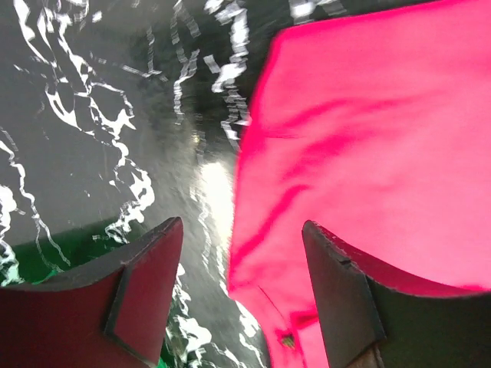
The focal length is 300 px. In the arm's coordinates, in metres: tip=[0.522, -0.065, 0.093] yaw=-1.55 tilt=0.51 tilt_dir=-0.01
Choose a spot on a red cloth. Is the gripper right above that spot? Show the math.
Red cloth: pixel (367, 142)
Spot straight below the gripper: (242, 177)
Gap right in the image ~ 0.087 m
Gap up in the image ~ 0.028 m
Image right, in the arm's axes = (cos(yaw), sin(yaw)) = (cos(-1.55), sin(-1.55)) = (0.021, -1.000)
Image up, in the arm's axes = (-sin(yaw), cos(yaw)) = (1.000, 0.021)
Move = gap right * image right + gap up * image up = 0.087 * (0.021, -1.000) + 0.028 * (1.000, 0.021) = (0.030, -0.086) m
Goal = tip + move = (0.522, -0.065) + (0.030, -0.086) = (0.552, -0.151) m
Distance to move = sqrt(0.030**2 + (-0.086)**2) = 0.091 m
Lined up (within 0.02 m)? 0.091 >= 0.02, so no
